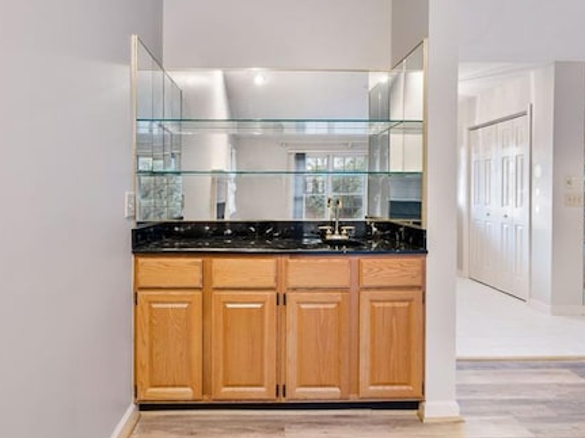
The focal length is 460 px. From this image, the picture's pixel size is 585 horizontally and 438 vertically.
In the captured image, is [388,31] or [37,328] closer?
[37,328]

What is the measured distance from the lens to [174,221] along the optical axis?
3.06 meters

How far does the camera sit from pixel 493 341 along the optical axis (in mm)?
3831

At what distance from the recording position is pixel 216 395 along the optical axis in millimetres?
2488

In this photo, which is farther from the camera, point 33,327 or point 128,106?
point 128,106

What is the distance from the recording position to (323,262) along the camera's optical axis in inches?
97.6

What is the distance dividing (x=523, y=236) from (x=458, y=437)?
11.1 feet

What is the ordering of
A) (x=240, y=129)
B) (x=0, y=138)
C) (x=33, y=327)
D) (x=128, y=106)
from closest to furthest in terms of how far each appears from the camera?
(x=0, y=138) → (x=33, y=327) → (x=128, y=106) → (x=240, y=129)

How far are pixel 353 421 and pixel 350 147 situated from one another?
5.48ft

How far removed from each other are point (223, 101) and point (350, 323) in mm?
1676

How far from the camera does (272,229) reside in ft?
10.3

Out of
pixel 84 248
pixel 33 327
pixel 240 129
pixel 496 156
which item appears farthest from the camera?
pixel 496 156

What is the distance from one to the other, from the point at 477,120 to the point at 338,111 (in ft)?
12.1

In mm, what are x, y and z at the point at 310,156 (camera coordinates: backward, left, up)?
(-3091, -118, 427)

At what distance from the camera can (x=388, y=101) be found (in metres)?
2.97

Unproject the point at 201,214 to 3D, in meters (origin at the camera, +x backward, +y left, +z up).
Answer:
(-3.10, 0.62, 0.03)

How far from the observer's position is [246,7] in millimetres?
3103

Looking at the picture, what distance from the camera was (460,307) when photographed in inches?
193

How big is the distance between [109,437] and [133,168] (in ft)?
4.27

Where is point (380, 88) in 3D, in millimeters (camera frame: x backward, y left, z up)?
(-3052, -591, 878)

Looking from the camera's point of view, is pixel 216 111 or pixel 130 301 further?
pixel 216 111

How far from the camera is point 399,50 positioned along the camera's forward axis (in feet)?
9.63

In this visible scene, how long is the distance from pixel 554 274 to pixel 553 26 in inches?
92.6
